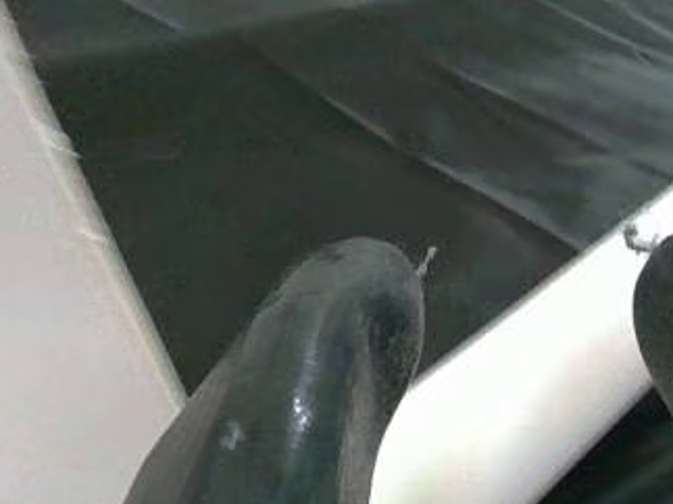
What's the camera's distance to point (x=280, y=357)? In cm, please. 7.1 centimetres
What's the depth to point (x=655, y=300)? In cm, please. 9.3 centimetres
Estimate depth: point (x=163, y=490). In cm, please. 6.4 centimetres
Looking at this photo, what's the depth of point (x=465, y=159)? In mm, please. 305 millimetres
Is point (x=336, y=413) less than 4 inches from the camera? yep
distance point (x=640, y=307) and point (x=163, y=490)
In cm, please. 6.2 centimetres
